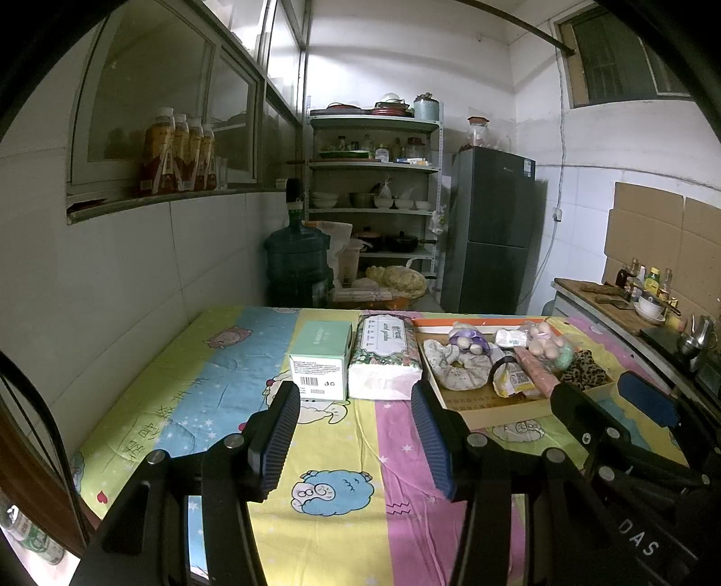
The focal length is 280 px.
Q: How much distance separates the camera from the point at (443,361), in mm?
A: ~364 mm
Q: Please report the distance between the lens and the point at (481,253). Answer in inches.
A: ~74.6 in
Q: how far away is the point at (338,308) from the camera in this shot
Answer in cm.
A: ~115.5 cm
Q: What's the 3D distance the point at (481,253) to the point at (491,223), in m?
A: ~0.243 m
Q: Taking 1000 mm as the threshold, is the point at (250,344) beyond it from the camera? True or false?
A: false
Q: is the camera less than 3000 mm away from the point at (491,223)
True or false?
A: true
